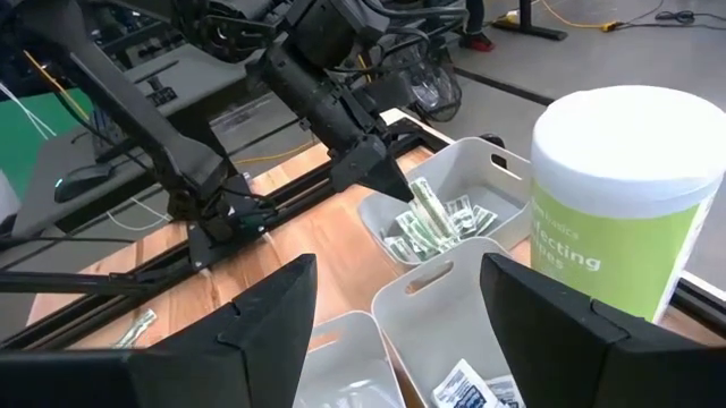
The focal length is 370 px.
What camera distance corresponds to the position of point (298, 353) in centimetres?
8.7

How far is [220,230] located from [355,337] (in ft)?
1.013

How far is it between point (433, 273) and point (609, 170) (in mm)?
200

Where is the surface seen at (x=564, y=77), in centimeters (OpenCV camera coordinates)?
(121.4, -78.8, 227.9)

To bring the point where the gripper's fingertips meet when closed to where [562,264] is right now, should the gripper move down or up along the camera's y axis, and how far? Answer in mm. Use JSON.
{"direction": "down", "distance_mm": 27}

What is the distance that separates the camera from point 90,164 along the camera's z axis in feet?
2.606

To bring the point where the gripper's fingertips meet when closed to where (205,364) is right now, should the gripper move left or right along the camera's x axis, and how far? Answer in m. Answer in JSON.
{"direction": "left", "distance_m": 0.032}

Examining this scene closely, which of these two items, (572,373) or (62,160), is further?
(62,160)

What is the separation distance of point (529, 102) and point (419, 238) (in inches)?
79.80

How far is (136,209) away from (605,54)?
3.244 metres

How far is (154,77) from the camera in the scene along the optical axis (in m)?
0.959

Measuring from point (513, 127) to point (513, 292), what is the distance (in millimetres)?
2144

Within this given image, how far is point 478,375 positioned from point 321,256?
26.9 cm

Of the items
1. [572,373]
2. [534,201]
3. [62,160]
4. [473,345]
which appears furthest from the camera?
[62,160]

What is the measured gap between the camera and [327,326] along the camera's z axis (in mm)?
346

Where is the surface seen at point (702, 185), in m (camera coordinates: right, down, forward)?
(0.182, -0.010, 0.199)

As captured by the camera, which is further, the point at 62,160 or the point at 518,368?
the point at 62,160

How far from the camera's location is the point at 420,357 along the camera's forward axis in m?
0.375

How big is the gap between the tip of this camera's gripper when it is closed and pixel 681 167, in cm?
18.3

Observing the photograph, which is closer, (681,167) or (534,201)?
(681,167)

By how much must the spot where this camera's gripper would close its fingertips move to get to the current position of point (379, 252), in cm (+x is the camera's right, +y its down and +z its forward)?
(0.2, 4.7, 39.0)

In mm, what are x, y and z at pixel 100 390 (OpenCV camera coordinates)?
(-26, 18, 35)

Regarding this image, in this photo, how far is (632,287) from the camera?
0.838 feet

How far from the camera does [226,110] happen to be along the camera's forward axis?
0.841 metres

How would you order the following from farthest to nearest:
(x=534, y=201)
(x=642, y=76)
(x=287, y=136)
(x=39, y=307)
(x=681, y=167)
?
(x=287, y=136)
(x=642, y=76)
(x=39, y=307)
(x=534, y=201)
(x=681, y=167)

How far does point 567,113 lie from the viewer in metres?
0.252

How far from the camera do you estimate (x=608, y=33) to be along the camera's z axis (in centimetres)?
252.1
